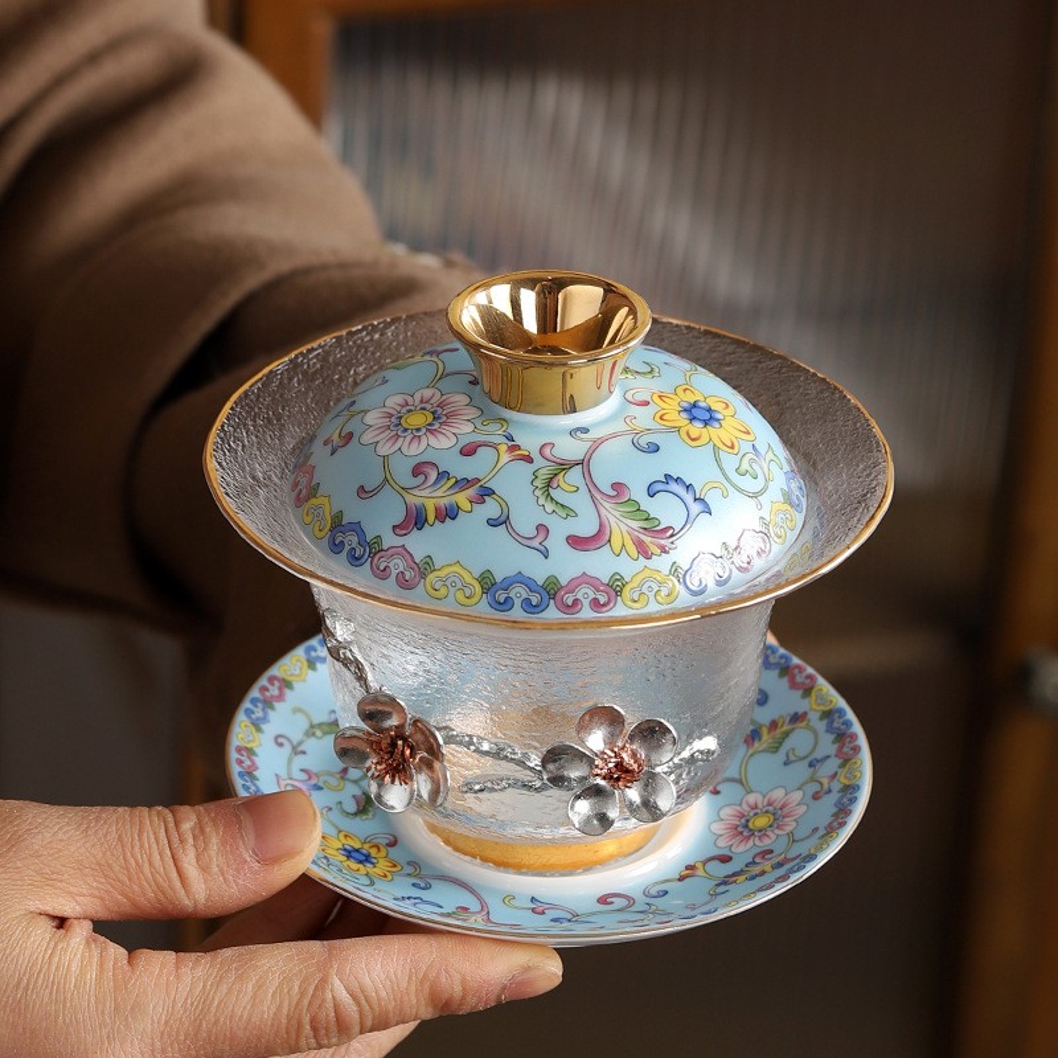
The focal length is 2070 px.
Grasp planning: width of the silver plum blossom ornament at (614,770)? 2.0 centimetres
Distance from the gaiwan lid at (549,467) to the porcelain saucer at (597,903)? 7.7 centimetres
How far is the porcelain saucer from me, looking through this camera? 34.6 centimetres
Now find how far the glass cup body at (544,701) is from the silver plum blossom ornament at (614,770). 1.5 centimetres
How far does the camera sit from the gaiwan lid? 32.1 centimetres
